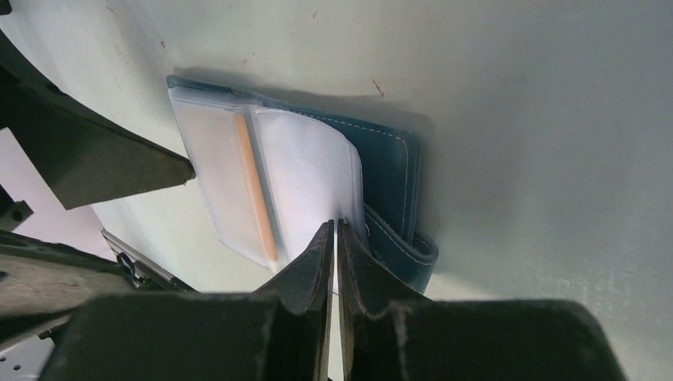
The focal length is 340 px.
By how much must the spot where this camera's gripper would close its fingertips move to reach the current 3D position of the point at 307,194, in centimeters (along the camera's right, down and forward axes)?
(-1.2, -1.5, 0.0)

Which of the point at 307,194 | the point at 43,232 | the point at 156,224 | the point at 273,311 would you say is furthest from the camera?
the point at 43,232

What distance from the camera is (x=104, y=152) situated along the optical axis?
18.2 cm

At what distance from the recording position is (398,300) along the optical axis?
72mm

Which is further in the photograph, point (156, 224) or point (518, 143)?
point (156, 224)

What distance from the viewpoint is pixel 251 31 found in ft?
0.447

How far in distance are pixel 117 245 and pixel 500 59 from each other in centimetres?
75.1

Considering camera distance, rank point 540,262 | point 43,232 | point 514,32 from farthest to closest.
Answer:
point 43,232, point 540,262, point 514,32

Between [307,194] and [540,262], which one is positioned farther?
[307,194]

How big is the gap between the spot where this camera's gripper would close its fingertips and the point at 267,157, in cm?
4.5

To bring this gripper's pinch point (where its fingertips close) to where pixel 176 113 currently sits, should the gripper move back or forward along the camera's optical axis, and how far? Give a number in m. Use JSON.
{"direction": "forward", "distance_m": 0.030}

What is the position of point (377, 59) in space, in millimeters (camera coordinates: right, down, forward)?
(12, -41, 105)

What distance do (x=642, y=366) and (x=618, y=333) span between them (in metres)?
0.011

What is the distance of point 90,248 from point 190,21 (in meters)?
0.745

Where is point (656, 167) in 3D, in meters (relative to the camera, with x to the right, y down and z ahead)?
(0.068, -0.005, 0.073)

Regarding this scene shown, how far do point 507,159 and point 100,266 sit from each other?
0.431 feet

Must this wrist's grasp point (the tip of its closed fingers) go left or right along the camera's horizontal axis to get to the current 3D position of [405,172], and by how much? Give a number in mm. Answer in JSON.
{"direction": "right", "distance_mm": 24}

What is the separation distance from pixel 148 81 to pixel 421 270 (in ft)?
0.683

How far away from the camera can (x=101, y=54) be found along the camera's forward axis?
25.5cm

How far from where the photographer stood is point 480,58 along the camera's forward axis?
0.086 meters

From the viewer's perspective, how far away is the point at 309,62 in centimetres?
12.4

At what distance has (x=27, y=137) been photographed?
173 millimetres

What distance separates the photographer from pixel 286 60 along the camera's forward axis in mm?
131

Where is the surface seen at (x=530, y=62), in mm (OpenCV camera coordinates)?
(45, -30, 79)

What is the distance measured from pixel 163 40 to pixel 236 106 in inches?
3.01

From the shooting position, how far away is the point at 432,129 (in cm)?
10.4

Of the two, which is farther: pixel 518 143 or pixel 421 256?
pixel 421 256
